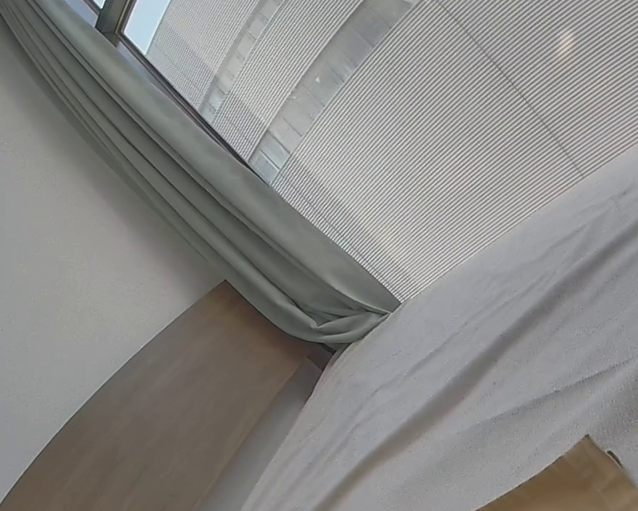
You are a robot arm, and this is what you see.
i need the depth for the spot at (x=237, y=243)
(in cm)

127.9

What's the camera depth reading for the spot at (x=262, y=164)? (in cm)

138.3

Is the spot at (x=394, y=154) set back farther from the camera than the spot at (x=438, y=326)? (Y/N)

Y

What's the depth of the spot at (x=419, y=47) in this frame? (in cm)

97.4

The spot at (x=419, y=47) is how far from the spot at (x=394, y=154)? (in cm)

30.6

When you look at this photo, can you tell me which of the two, the spot at (x=155, y=314) or the spot at (x=429, y=477), is positioned farther away from the camera that took it?

spot at (x=155, y=314)

Say how far the spot at (x=429, y=477) is from the spot at (x=237, y=243). (in cm)

105.0

